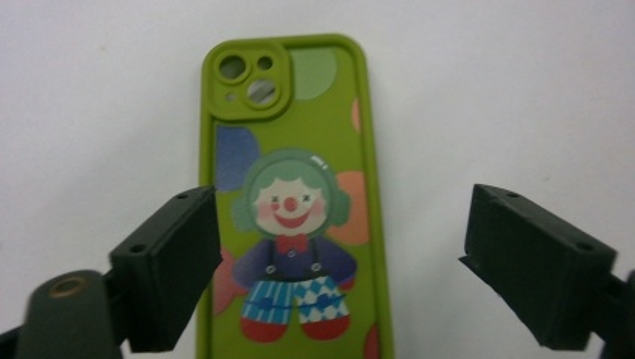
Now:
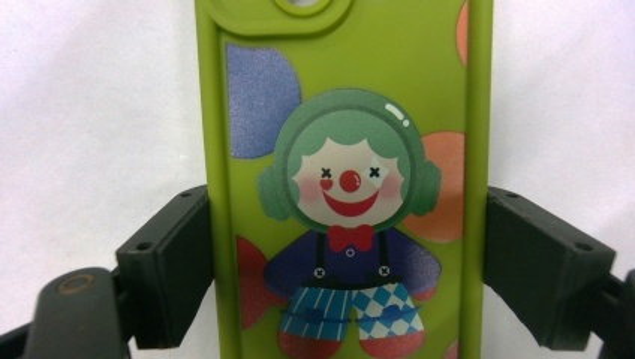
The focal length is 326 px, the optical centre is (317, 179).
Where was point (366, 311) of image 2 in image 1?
[304, 299]
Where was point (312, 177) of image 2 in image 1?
[266, 202]
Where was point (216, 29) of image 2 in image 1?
[211, 117]
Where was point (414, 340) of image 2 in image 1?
[341, 323]
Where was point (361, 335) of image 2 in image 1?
[302, 319]
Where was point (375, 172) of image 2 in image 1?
[306, 198]
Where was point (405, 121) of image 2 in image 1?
[324, 166]
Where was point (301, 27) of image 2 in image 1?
[263, 114]
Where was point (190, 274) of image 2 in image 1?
on the gripper
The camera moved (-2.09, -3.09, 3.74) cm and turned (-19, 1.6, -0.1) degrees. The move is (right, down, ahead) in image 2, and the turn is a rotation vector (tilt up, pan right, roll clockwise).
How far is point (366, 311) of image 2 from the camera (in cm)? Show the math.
Match in image 1: (304, 299)
Lens distortion: small
Corrected for the turn = (304, 299) rotated by (19, -1.6, 0.1) degrees = (296, 186)
Shift in y = 186 - 311 = -125 px
Pixels from centre = 186 - 179 = 7 px
Depth = (focal length * move down - pixels from centre * move ahead) / shift = (326 * (-3.09) - 7 * 3.74) / (-125) = (-1007.34 - 26.18) / (-125) = -1033.52 / (-125) = 8.3 cm
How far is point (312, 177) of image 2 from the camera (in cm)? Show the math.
Match in image 1: (266, 202)
Lens distortion: small
Corrected for the turn = (266, 202) rotated by (19, -1.6, 0.1) degrees = (255, 92)
Shift in y = 92 - 177 = -85 px
Pixels from centre = 92 - 179 = -87 px
Depth = (focal length * move down - pixels from centre * move ahead) / shift = (326 * (-3.09) - (-87) * 3.74) / (-85) = (-1007.34 - (-325.38)) / (-85) = -681.96 / (-85) = 8.0 cm
